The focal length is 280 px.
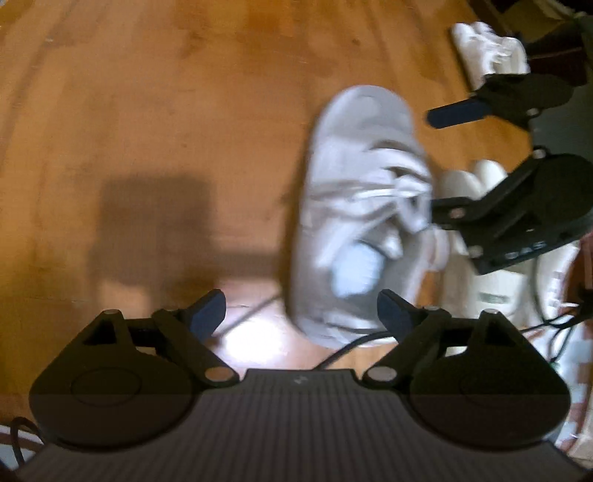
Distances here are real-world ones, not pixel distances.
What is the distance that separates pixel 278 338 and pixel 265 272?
0.061m

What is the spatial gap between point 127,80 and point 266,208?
213 mm

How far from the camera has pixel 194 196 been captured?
0.747 feet

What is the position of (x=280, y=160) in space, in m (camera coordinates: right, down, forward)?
(-0.020, -0.081, 0.260)

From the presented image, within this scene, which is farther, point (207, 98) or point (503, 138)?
point (503, 138)

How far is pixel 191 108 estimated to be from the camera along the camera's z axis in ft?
0.771

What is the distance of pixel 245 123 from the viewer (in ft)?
0.830

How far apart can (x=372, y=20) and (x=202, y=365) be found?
527 mm

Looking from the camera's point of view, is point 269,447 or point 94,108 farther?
point 94,108

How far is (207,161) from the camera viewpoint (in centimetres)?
23.6

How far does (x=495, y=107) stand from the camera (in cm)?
12.8

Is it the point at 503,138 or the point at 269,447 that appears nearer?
the point at 269,447

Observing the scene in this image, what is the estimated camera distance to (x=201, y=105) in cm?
23.9

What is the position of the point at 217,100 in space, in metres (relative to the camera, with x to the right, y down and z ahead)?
(-0.085, -0.146, 0.245)

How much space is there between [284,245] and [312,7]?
37.1 cm

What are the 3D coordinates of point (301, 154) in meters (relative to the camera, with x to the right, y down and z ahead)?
(0.000, -0.089, 0.268)

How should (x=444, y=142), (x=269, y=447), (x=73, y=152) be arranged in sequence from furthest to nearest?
(x=444, y=142)
(x=73, y=152)
(x=269, y=447)

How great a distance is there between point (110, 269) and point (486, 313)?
0.853ft

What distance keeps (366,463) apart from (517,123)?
7.05 inches

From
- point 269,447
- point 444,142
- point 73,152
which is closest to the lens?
point 269,447

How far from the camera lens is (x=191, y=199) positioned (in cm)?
22.6

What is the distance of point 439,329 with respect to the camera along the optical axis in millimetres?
82

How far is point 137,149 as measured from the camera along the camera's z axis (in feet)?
0.702
